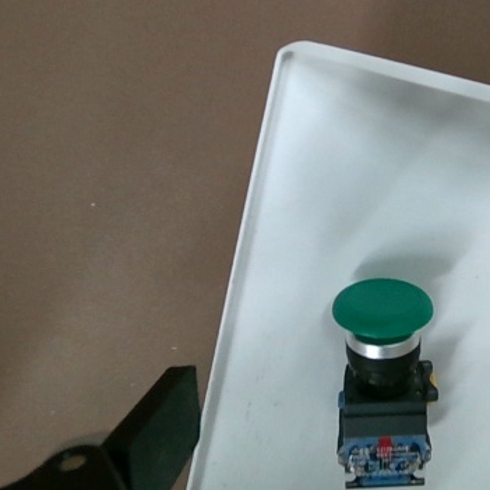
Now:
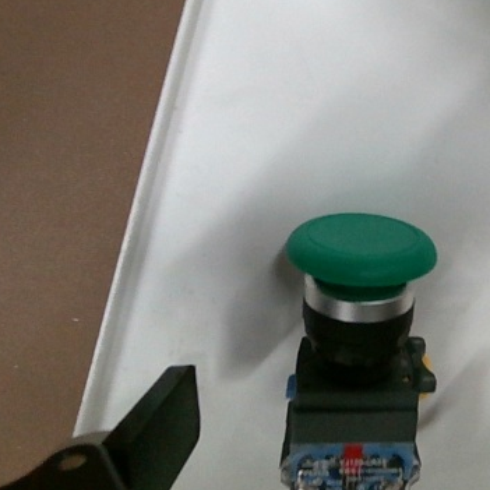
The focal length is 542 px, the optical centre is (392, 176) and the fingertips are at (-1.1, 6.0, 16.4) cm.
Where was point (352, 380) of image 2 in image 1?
[382, 394]
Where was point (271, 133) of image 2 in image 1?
[317, 226]
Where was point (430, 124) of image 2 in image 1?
[427, 213]
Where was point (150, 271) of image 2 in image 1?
[240, 324]
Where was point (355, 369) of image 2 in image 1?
[382, 388]
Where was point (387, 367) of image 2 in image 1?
[404, 385]
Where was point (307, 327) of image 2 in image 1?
[349, 359]
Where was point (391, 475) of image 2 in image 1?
[412, 456]
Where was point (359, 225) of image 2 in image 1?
[380, 292]
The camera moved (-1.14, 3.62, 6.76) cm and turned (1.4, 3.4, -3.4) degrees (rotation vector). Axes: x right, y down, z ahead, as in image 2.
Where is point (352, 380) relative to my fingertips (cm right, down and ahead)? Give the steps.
Match in image 1: (382, 394)
Lens distortion: small
Without the rotation = (382, 394) rotated by (-1.4, -3.4, 3.4) degrees = (336, 408)
Shift in y = 408 - 380 = 28 px
Pixels from centre = 408 - 176 = 232 px
Depth = (focal length * move down - pixels from centre * move ahead) / shift = (542 * 3.62 - 232 * 6.76) / 28 = (1962.04 - 1568.32) / 28 = 393.72 / 28 = 14.1 cm
Right of the camera = (x - centre x) * depth / focal length = (352 - 392) * 14.1 / 542 = -1.0 cm
Down from the camera = (y - centre y) * depth / focal length = (380 - 176) * 14.1 / 542 = 5.3 cm
Offset = (right, down, depth) - fingertips = (-1.0, 5.3, 14.1) - (-1.1, 6.0, 16.4) = (0.1, -0.7, -2.3) cm
Would closing now pinch that exact spot? maybe
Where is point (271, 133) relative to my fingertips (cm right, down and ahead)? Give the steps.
Match in image 1: (317, 226)
Lens distortion: small
Without the rotation = (317, 226) rotated by (-1.4, -3.4, 3.4) degrees = (280, 234)
Shift in y = 234 - 133 = 101 px
Pixels from centre = 234 - 176 = 58 px
Depth = (focal length * move down - pixels from centre * move ahead) / shift = (542 * 3.62 - 58 * 6.76) / 101 = (1962.04 - 392.08) / 101 = 1569.96 / 101 = 15.5 cm
Right of the camera = (x - centre x) * depth / focal length = (271 - 392) * 15.5 / 542 = -3.5 cm
Down from the camera = (y - centre y) * depth / focal length = (133 - 176) * 15.5 / 542 = -1.2 cm
Offset = (right, down, depth) - fingertips = (-3.5, -1.2, 15.5) - (-1.1, 6.0, 16.4) = (-2.4, -7.2, -0.9) cm
Would closing now pinch that exact spot? no
